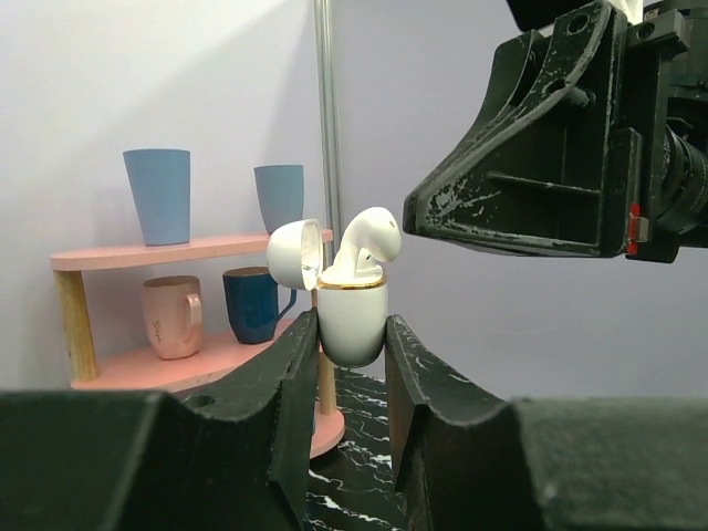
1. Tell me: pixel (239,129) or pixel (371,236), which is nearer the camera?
pixel (371,236)
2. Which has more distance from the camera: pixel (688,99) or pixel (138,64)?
pixel (138,64)
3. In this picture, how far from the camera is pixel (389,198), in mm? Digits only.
974
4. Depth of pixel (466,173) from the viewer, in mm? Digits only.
149
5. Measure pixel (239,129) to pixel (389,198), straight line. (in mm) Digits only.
351
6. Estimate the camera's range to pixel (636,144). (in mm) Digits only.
167
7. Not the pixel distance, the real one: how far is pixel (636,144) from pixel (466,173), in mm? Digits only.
75
